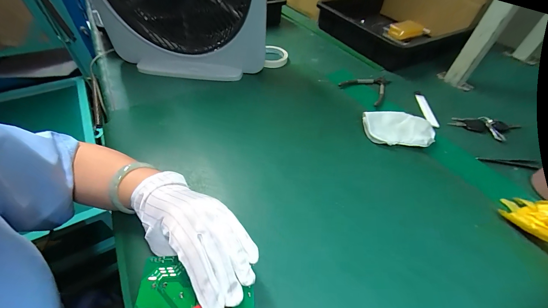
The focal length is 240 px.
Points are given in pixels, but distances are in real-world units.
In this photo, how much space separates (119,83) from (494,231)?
2.507ft

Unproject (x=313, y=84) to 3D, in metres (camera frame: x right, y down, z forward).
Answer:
(0.094, -0.168, 0.574)

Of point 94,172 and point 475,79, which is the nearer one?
point 94,172

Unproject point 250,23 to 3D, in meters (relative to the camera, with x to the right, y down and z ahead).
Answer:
(-0.052, -0.283, 0.519)

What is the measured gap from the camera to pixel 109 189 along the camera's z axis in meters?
0.307

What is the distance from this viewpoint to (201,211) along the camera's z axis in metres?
0.248

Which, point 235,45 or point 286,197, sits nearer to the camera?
point 286,197

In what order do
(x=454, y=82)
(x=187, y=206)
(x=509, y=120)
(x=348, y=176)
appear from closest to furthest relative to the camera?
(x=187, y=206), (x=348, y=176), (x=509, y=120), (x=454, y=82)

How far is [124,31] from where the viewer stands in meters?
0.524

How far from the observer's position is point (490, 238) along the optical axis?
1.155 ft

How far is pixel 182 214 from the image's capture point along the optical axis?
0.239 meters

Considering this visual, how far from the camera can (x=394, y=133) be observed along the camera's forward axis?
46.1 cm

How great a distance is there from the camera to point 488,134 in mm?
503

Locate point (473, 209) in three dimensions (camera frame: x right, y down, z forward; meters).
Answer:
(0.318, 0.089, 0.381)

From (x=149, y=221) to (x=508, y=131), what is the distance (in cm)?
70.6

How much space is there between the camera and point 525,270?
0.323m

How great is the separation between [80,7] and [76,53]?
0.121m

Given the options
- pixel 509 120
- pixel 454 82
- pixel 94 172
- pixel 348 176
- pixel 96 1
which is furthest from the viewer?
pixel 454 82

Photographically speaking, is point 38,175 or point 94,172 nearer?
point 38,175

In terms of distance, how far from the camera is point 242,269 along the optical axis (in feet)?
0.796

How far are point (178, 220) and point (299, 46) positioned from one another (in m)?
0.680

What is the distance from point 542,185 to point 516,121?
0.677ft

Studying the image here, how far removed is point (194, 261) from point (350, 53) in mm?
696
